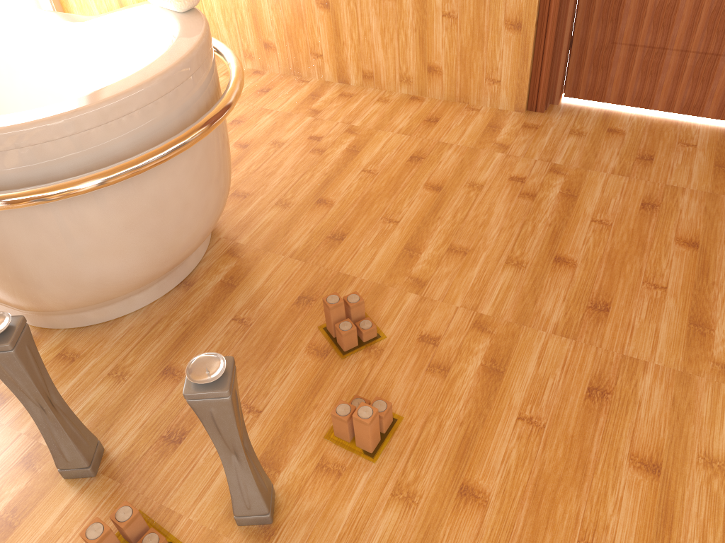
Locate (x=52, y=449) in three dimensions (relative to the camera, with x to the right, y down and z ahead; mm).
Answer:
(-683, 392, 1381)

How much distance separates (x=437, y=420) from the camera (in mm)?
1506

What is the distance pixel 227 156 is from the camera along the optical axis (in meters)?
1.83

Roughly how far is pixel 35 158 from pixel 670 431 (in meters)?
1.53

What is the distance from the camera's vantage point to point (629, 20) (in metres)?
2.34

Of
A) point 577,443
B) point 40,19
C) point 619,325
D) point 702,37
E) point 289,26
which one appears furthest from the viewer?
point 289,26

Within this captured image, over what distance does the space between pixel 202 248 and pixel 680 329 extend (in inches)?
55.9

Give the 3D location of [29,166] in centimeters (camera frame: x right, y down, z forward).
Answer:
(-71, -22, 134)

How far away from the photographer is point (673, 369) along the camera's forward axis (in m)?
1.57

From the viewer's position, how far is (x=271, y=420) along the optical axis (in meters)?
1.54

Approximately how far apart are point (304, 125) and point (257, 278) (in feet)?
3.11

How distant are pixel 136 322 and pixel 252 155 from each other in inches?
36.2

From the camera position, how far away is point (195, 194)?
1666mm

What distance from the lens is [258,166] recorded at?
2414mm

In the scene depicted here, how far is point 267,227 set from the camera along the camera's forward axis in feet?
6.96

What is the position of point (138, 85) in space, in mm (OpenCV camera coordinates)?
(-497, -412, 1393)

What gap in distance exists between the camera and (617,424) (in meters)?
1.46

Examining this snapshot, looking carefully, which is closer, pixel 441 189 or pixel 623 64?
pixel 441 189

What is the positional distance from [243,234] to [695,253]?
4.65ft

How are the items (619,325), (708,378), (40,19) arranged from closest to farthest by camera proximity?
(708,378) → (619,325) → (40,19)

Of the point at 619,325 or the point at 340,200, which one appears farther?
the point at 340,200

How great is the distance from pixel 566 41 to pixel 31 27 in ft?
6.34

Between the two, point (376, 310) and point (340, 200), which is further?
point (340, 200)
